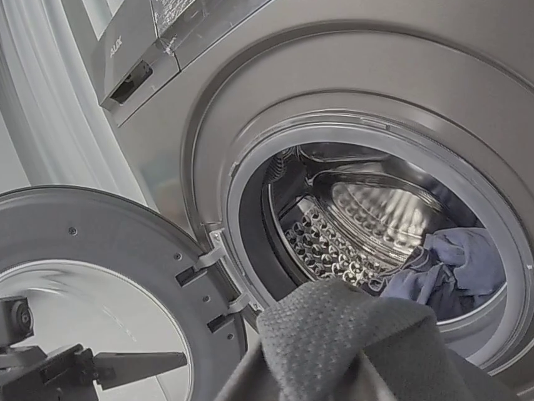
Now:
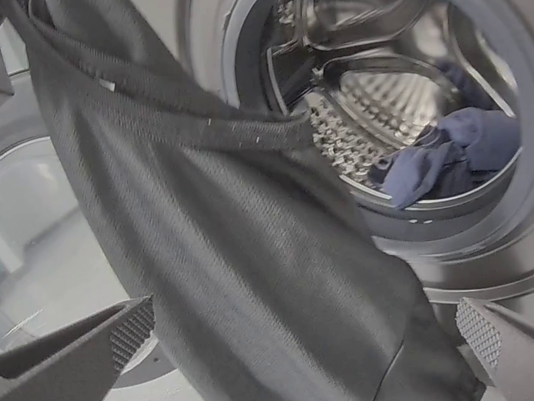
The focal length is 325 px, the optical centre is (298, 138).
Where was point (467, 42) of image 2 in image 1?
hidden
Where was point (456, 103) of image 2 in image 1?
[441, 212]
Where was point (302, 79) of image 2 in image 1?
[296, 191]
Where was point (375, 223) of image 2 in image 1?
hidden
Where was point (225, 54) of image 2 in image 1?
[231, 196]
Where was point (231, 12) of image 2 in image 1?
[239, 163]
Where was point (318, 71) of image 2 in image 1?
[310, 180]
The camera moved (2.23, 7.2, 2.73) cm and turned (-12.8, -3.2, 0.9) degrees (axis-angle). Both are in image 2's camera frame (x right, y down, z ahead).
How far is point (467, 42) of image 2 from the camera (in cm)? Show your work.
In image 1: hidden, so can't triangulate
Estimated depth ≈ 43.5 cm
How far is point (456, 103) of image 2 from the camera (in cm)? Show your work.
In image 1: (441, 212)
Lens distortion: too large to triangulate
Estimated depth ≈ 50.9 cm
